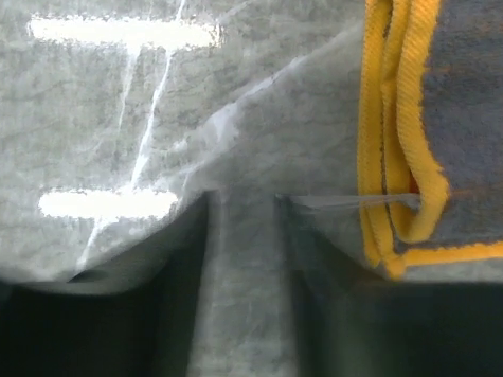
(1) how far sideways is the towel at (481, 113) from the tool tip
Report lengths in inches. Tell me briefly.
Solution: It comes to 3.2 inches to the right.
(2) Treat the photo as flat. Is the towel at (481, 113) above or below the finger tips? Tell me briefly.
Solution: In the photo, the towel at (481, 113) is above the finger tips.
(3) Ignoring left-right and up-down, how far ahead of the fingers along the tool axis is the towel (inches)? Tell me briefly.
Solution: Still 0.8 inches.
